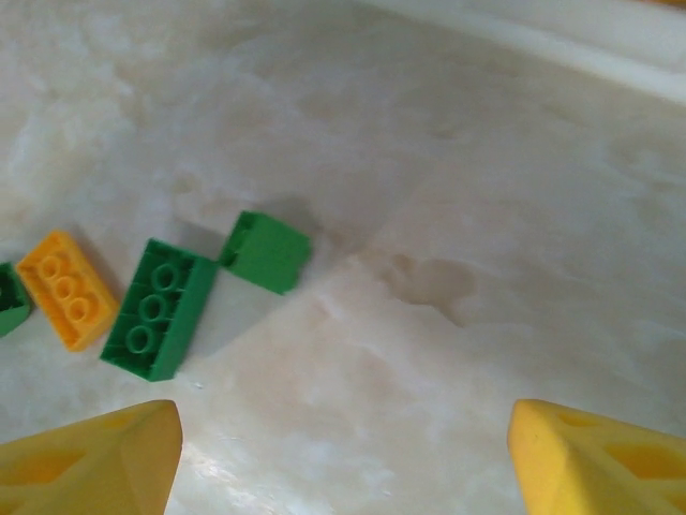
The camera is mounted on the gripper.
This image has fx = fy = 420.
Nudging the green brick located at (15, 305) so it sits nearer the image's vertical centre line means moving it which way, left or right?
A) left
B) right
B)
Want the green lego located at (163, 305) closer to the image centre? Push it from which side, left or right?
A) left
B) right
A)
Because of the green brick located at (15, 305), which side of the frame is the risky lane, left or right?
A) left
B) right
A)
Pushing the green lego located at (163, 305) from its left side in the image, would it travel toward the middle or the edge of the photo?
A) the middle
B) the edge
A)
